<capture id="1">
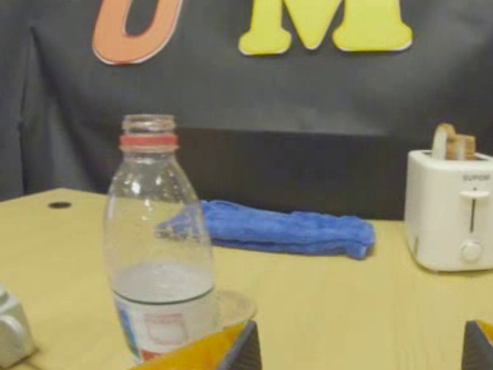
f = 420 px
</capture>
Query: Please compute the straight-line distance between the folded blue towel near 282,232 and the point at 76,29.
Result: Roughly 929 mm.
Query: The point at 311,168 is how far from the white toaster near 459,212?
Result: Roughly 350 mm.
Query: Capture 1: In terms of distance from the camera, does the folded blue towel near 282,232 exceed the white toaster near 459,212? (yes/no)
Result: Yes.
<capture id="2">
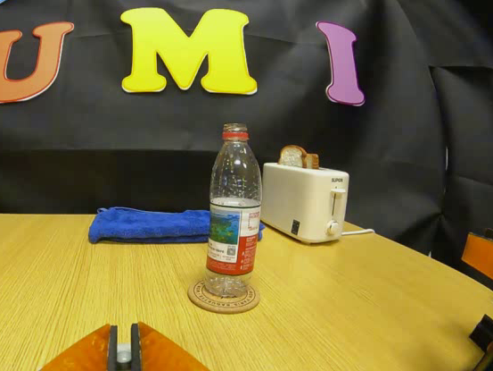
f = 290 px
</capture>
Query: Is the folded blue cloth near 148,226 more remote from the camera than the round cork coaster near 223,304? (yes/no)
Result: Yes.
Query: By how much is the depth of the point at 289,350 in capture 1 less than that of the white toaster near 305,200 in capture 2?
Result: 200 mm.
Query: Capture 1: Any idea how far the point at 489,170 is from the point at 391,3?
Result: Roughly 418 mm.
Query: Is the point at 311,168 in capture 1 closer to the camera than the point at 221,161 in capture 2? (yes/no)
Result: No.
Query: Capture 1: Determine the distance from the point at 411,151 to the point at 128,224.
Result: Roughly 524 mm.
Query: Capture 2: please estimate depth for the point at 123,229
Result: Roughly 452 mm.
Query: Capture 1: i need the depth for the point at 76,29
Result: Roughly 1068 mm.
